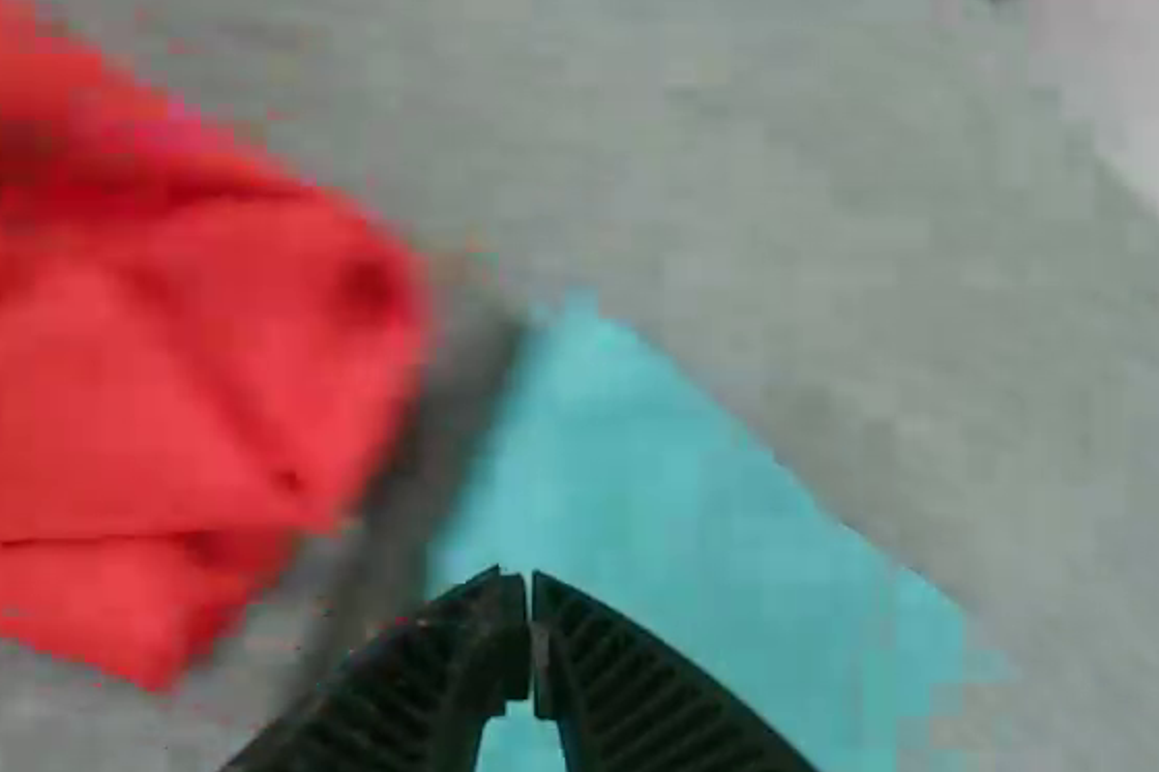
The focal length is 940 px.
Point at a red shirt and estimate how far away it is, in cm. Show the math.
Location: (133, 402)
Endpoints: (182, 104), (182, 673)
Apparent span = 673 - 104 = 569 px
Actual span ≈ 14.5 cm
Depth = focal length × actual span / apparent span = 940 × 14.5 / 569 = 24.0 cm
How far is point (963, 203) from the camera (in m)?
0.358
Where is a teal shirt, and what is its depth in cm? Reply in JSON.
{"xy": [702, 611], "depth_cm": 27.6}
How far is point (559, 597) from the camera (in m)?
0.131
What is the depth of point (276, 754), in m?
0.095
